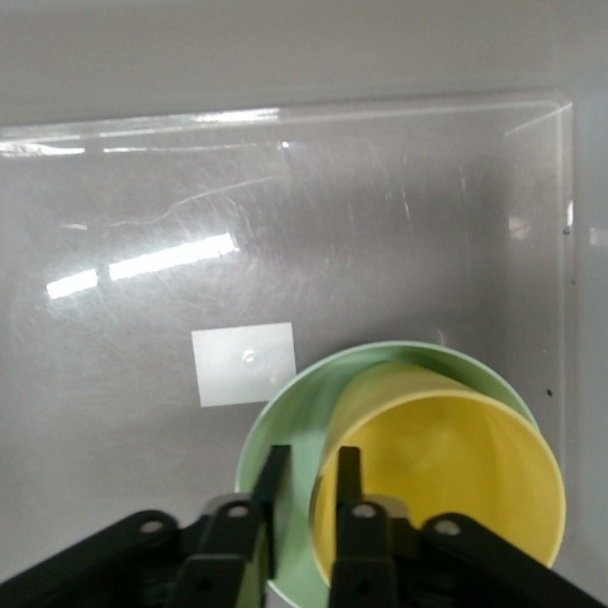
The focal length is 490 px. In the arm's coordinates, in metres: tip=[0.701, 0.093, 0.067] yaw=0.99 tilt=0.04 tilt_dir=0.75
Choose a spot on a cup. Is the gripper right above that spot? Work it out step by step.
Cup: at (455, 470)
Where the gripper would land: (312, 495)
Error right in the image ≈ 0.060 m
Error up in the image ≈ -0.013 m, ignoring height (the point only appears above the landing spot because of the viewpoint)
Image right, in the arm's axes = (cos(yaw), sin(yaw)) = (cos(0.99), sin(0.99)) = (0.549, 0.836)
Image up, in the arm's axes = (-sin(yaw), cos(yaw)) = (-0.836, 0.549)
Move = error right × image right + error up × image up = 0.060 × (0.549, 0.836) + (-0.013) × (-0.836, 0.549) = (0.044, 0.043) m
Target = tip + move = (0.701, 0.093) + (0.044, 0.043) = (0.745, 0.136) m
Length of the move = √(0.044² + 0.043²) = 0.062 m
Lined up (within 0.02 m)? 0.062 ≥ 0.02, so no
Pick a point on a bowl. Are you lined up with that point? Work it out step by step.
Bowl: at (290, 418)
Where the gripper would land: (312, 495)
Error right in the image ≈ -0.010 m
Error up in the image ≈ 0.012 m
Image right, in the arm's axes = (cos(yaw), sin(yaw)) = (cos(0.99), sin(0.99)) = (0.549, 0.836)
Image up, in the arm's axes = (-sin(yaw), cos(yaw)) = (-0.836, 0.549)
Move = error right × image right + error up × image up = -0.010 × (0.549, 0.836) + 0.012 × (-0.836, 0.549) = (-0.016, -0.002) m
Target = tip + move = (0.701, 0.093) + (-0.016, -0.002) = (0.685, 0.091) m
Length of the move = √((-0.016)² + (-0.002)²) = 0.016 m
Lined up (within 0.02 m)? 0.016 < 0.02, so yes
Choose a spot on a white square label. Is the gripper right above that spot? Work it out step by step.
White square label: at (243, 364)
Where the gripper would land: (312, 495)
Error right in the image ≈ -0.032 m
Error up in the image ≈ 0.032 m
Image right, in the arm's axes = (cos(yaw), sin(yaw)) = (cos(0.99), sin(0.99)) = (0.549, 0.836)
Image up, in the arm's axes = (-sin(yaw), cos(yaw)) = (-0.836, 0.549)
Move = error right × image right + error up × image up = -0.032 × (0.549, 0.836) + 0.032 × (-0.836, 0.549) = (-0.044, -0.009) m
Target = tip + move = (0.701, 0.093) + (-0.044, -0.009) = (0.657, 0.084) m
Length of the move = √((-0.044)² + (-0.009)²) = 0.045 m
Lined up (within 0.02 m)? 0.045 ≥ 0.02, so no
